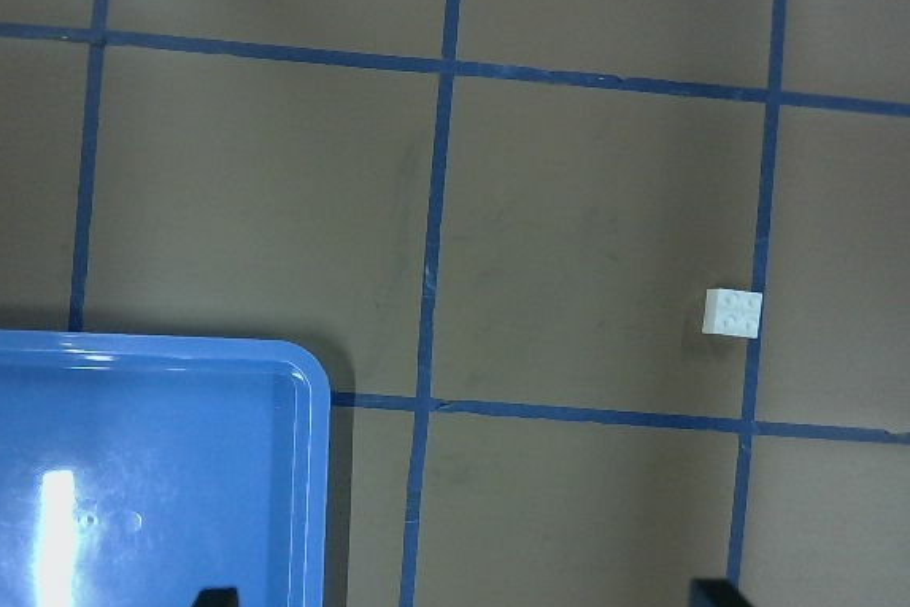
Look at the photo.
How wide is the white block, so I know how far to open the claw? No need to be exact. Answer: The white block measures 0.04 metres across.
